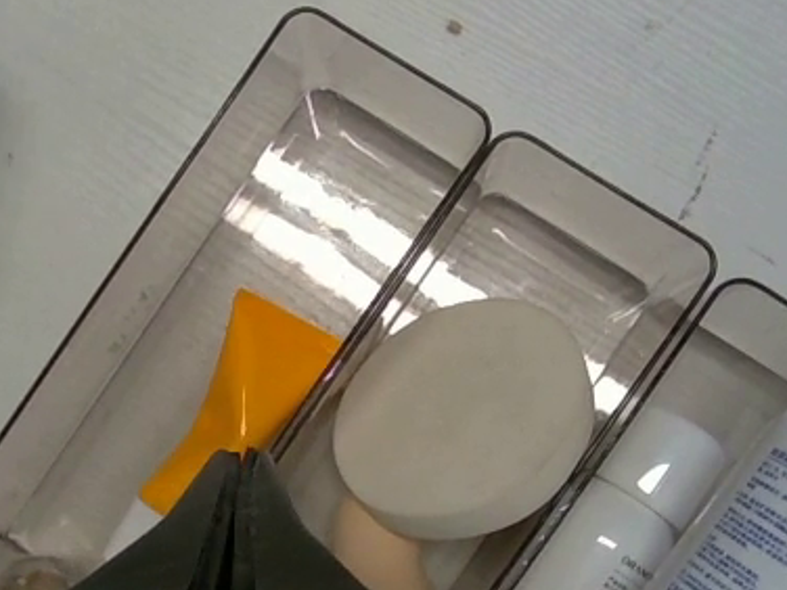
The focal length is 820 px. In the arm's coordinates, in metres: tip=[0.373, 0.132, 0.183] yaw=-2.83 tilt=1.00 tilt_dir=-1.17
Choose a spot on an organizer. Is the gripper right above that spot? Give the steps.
Organizer: at (381, 55)
Where the gripper would land: (317, 469)
Offset right in the image ≈ 0.025 m
Offset up in the image ≈ 0.131 m
Image right, in the arm's axes = (cos(yaw), sin(yaw)) = (cos(-2.83), sin(-2.83)) = (-0.952, -0.307)
Image up, in the arm's axes = (-sin(yaw), cos(yaw)) = (0.307, -0.952)
Move = offset right × image right + offset up × image up = 0.025 × (-0.952, -0.307) + 0.131 × (0.307, -0.952) = (0.016, -0.132) m
Goal = tip + move = (0.373, 0.132) + (0.016, -0.132) = (0.389, 0.000) m
Distance to move = √(0.016² + (-0.132)²) = 0.133 m
Lined up (within 0.02 m)? 0.133 ≥ 0.02, so no
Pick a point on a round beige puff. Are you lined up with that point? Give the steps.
Round beige puff: at (465, 417)
Where the gripper would land: (317, 469)
Offset right in the image ≈ 0.052 m
Offset up in the image ≈ 0.017 m
Image right, in the arm's axes = (cos(yaw), sin(yaw)) = (cos(-2.83), sin(-2.83)) = (-0.952, -0.307)
Image up, in the arm's axes = (-sin(yaw), cos(yaw)) = (0.307, -0.952)
Move = offset right × image right + offset up × image up = 0.052 × (-0.952, -0.307) + 0.017 × (0.307, -0.952) = (-0.044, -0.032) m
Goal = tip + move = (0.373, 0.132) + (-0.044, -0.032) = (0.329, 0.100) m
Distance to move = √((-0.044)² + (-0.032)²) = 0.054 m
Lined up (within 0.02 m)? 0.054 ≥ 0.02, so no
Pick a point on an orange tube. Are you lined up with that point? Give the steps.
Orange tube: at (245, 400)
Where the gripper would land: (317, 469)
Offset right in the image ≈ -0.024 m
Offset up in the image ≈ 0.024 m
Image right, in the arm's axes = (cos(yaw), sin(yaw)) = (cos(-2.83), sin(-2.83)) = (-0.952, -0.307)
Image up, in the arm's axes = (-sin(yaw), cos(yaw)) = (0.307, -0.952)
Move = offset right × image right + offset up × image up = -0.024 × (-0.952, -0.307) + 0.024 × (0.307, -0.952) = (0.030, -0.015) m
Goal = tip + move = (0.373, 0.132) + (0.030, -0.015) = (0.403, 0.117) m
Distance to move = √(0.030² + (-0.015)²) = 0.034 m
Lined up (within 0.02 m)? 0.034 ≥ 0.02, so no
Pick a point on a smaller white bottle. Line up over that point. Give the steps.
Smaller white bottle: at (633, 536)
Where the gripper would land: (317, 469)
Offset right in the image ≈ 0.104 m
Offset up in the image ≈ -0.020 m
Image right, in the arm's axes = (cos(yaw), sin(yaw)) = (cos(-2.83), sin(-2.83)) = (-0.952, -0.307)
Image up, in the arm's axes = (-sin(yaw), cos(yaw)) = (0.307, -0.952)
Move = offset right × image right + offset up × image up = 0.104 × (-0.952, -0.307) + (-0.020) × (0.307, -0.952) = (-0.105, -0.013) m
Goal = tip + move = (0.373, 0.132) + (-0.105, -0.013) = (0.268, 0.119) m
Distance to move = √((-0.105)² + (-0.013)²) = 0.106 m
Lined up before moving (within 0.02 m)? 0.106 ≥ 0.02, so no
